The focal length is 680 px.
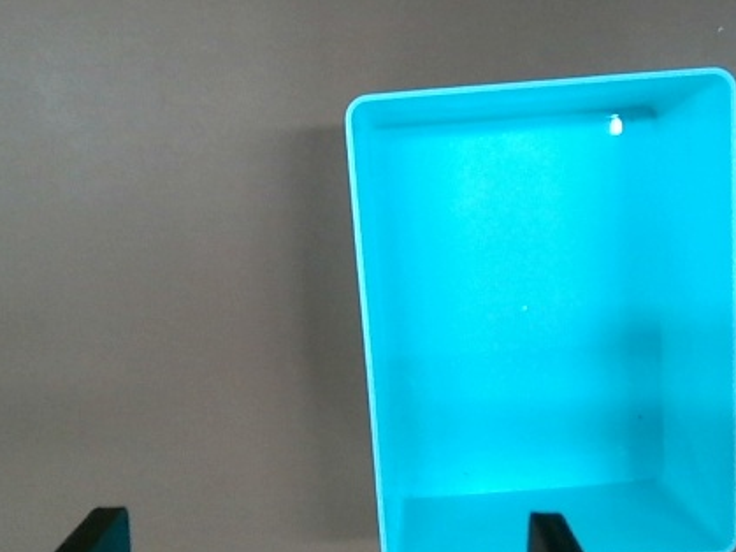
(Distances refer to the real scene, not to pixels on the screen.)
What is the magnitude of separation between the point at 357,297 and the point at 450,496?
0.179 m

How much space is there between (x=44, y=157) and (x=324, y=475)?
0.328 metres

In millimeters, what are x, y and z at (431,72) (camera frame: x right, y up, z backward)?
(47, 151, -504)

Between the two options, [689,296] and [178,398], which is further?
[178,398]

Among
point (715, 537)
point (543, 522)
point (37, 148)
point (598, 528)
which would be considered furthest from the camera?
point (37, 148)

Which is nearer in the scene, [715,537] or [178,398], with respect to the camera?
[715,537]

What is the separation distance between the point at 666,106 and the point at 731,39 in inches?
3.19

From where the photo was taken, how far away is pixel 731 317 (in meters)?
0.421

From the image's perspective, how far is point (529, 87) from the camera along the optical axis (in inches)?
15.90

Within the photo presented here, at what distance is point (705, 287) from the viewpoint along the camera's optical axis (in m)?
0.452

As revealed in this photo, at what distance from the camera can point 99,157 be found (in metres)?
0.519

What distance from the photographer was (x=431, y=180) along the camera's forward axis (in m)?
0.514

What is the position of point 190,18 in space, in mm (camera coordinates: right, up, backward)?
(-131, 190, -504)

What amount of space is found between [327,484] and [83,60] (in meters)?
0.376

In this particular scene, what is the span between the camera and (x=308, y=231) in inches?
20.52

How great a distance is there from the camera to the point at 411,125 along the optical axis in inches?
19.94

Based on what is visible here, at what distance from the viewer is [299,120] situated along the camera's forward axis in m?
0.511

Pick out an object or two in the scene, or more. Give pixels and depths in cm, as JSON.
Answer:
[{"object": "bin", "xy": [543, 320], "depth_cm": 52.4}]
